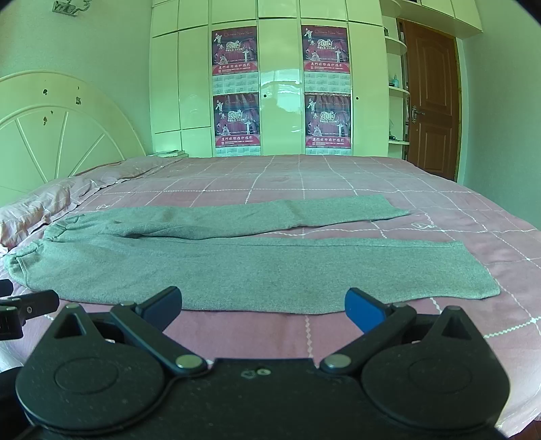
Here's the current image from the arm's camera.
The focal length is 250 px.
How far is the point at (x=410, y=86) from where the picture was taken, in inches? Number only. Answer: 75.8
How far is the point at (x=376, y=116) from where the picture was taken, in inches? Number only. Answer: 70.2
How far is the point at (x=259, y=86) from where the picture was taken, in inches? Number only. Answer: 69.7
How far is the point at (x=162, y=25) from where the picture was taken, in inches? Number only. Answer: 59.7
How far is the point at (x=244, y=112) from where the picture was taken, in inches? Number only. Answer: 73.6
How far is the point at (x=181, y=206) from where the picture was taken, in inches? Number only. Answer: 25.3
